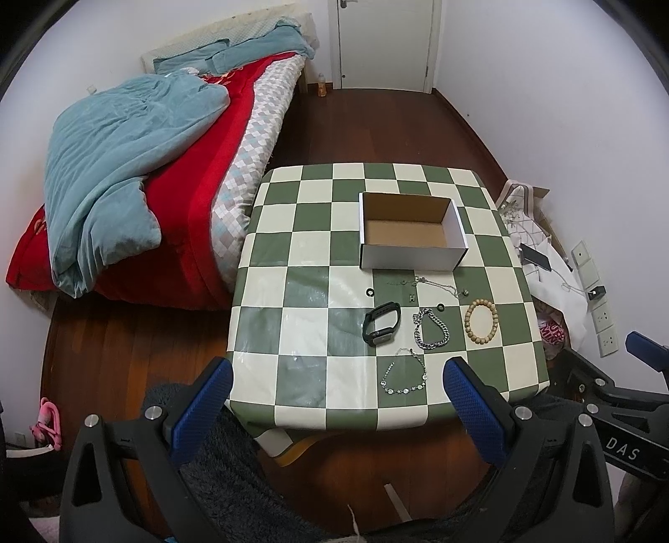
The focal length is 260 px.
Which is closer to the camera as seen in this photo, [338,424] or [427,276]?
[338,424]

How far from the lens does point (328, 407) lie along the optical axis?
13.27 inches

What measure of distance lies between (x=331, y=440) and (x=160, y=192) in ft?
2.740

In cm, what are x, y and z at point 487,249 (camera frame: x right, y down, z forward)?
(30.7, -7.0, 45.6)

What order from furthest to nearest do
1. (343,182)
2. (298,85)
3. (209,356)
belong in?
(298,85), (209,356), (343,182)

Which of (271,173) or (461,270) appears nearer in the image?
(461,270)

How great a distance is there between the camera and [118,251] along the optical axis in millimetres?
408

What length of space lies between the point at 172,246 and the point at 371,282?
1.472 feet

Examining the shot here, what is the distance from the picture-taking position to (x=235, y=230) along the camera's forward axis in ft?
1.675

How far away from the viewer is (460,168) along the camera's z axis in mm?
1253

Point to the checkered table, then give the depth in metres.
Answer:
(292, 250), 0.466 metres

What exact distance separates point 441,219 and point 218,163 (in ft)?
1.799

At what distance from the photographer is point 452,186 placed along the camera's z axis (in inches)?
21.42

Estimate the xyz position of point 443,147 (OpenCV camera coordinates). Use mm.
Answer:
(673, -857, 1351)

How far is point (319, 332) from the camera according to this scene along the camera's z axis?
392 mm

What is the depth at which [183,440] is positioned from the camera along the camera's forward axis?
60mm

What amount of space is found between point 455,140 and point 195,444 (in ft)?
6.222

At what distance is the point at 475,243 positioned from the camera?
0.464 meters
